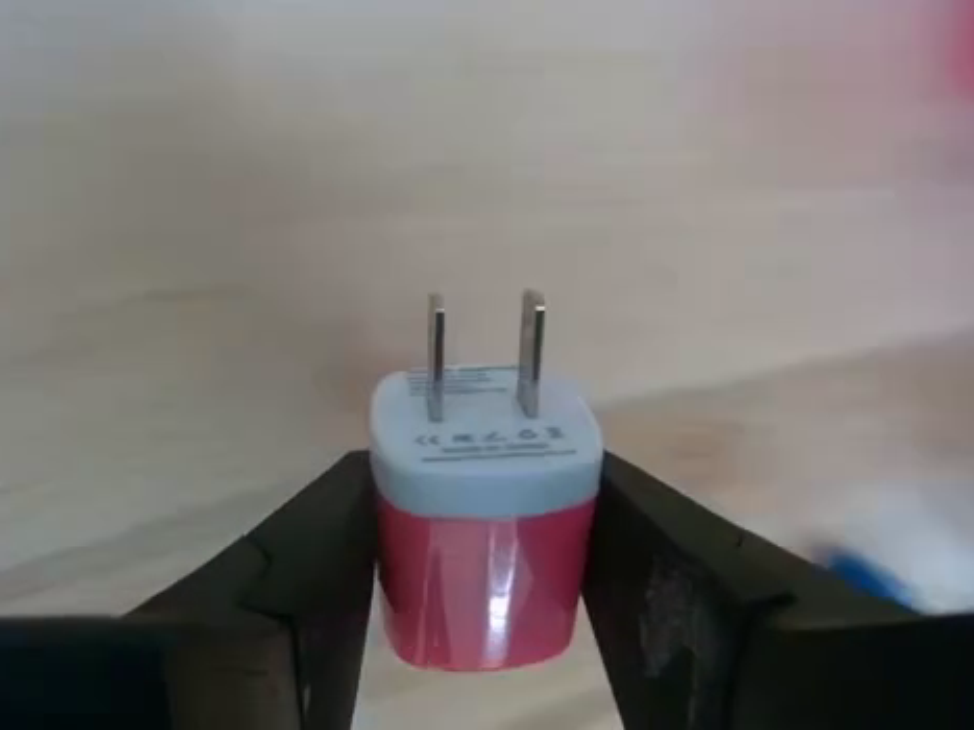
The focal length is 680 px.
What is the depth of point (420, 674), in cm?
15.9
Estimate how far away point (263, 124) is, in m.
0.100
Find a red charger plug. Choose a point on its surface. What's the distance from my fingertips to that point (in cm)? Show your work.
Where the fingertips would meet: at (478, 479), depth ≈ 11.0 cm
Red charger plug: at (487, 451), depth ≈ 8.3 cm
Forward = object depth - fingertip depth = 8.3 - 11.0 = -2.7 cm
Right of the fingertips ≈ -0.1 cm
Down from the fingertips ≈ -0.8 cm
Straight-line distance = √(forward² + right² + down²) = √((-2.7)² + (-0.1)² + (-0.8)²) = 2.8 cm
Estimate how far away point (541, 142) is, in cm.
11.9
